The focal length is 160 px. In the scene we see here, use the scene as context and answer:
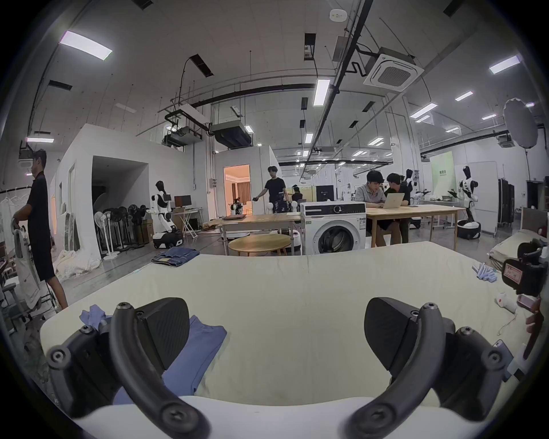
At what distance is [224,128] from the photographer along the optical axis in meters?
4.668

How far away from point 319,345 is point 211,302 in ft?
1.275

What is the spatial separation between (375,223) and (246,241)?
1.453 meters

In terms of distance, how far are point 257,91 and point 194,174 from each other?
390.2cm

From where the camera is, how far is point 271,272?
0.771m

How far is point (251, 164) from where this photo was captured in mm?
6234

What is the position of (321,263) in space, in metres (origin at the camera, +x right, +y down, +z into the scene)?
(0.252, 0.236, 0.830)

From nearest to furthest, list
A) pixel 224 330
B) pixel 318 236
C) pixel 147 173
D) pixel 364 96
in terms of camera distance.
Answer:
pixel 224 330, pixel 318 236, pixel 147 173, pixel 364 96

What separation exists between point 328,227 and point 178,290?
1236mm

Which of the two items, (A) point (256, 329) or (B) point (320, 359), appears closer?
(B) point (320, 359)

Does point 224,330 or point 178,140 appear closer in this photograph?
point 224,330

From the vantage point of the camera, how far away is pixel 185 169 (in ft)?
17.986

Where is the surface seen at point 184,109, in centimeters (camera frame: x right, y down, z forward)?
(-223.8, -276.7, 303.7)

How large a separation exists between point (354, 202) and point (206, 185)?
561.3cm

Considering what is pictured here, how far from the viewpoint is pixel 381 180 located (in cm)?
187.1

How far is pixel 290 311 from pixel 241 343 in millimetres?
189

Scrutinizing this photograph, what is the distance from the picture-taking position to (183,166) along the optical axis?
17.488 ft

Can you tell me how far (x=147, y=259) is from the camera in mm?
2502

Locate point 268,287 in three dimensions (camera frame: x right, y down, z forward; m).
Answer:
(-0.027, 0.274, 0.628)

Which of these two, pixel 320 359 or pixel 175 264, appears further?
pixel 175 264

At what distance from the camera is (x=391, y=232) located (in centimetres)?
183.2

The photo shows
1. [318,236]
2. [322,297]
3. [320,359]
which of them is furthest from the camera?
[318,236]

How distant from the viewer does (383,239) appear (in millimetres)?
1727
